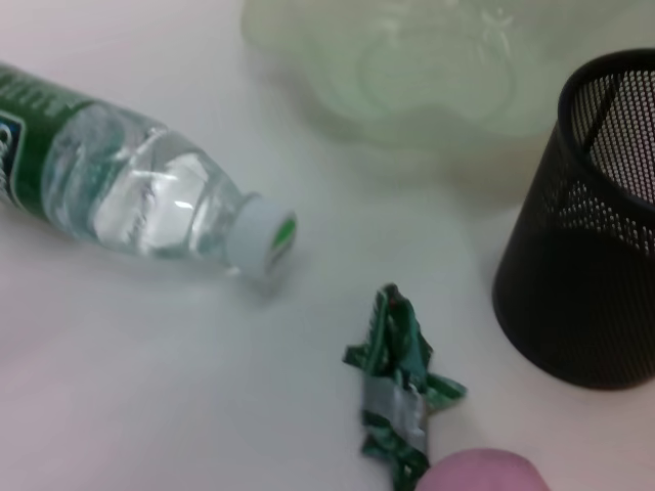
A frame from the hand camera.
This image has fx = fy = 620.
Operator: Work out how far the surface at (455,346) is from the camera's viewpoint.
(A) 0.263 m
(B) 0.166 m
(C) 0.418 m
Robot: A
Operator: Range to the surface at (32,366)?
(A) 0.254 m
(B) 0.453 m
Robot: A
Operator: Camera-wise, the surface at (312,405) or the surface at (445,243), which is closer?
(A) the surface at (312,405)
(B) the surface at (445,243)
Robot: A
Operator: How much distance separates the camera from the surface at (623,351)?
(A) 0.149 m
(B) 0.226 m
(C) 0.521 m
(D) 0.343 m
Robot: B
Operator: The surface at (63,465) — depth?
(A) 0.407 m
(B) 0.231 m
Robot: B
Operator: Camera distance of the surface at (528,448)?
(A) 0.156 m
(B) 0.238 m
(C) 0.361 m
(D) 0.103 m
Robot: B
Operator: Measure how far the surface at (63,465) and the surface at (623,351) are from each other.
(A) 0.437 m
(B) 0.209 m
Robot: B
